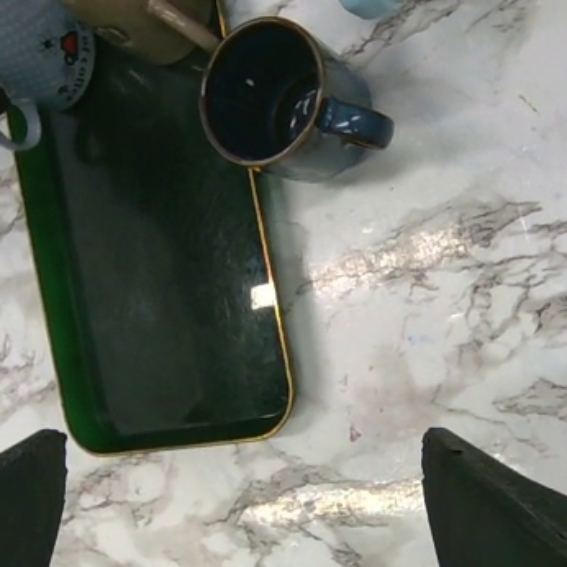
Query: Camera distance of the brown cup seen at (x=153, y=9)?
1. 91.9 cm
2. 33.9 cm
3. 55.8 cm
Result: 2. 33.9 cm
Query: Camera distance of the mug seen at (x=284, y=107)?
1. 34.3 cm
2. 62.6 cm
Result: 1. 34.3 cm
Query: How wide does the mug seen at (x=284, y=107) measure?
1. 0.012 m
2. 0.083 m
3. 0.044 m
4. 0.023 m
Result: 2. 0.083 m
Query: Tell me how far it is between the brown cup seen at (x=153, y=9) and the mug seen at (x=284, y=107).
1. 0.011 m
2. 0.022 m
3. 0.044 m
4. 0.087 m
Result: 4. 0.087 m
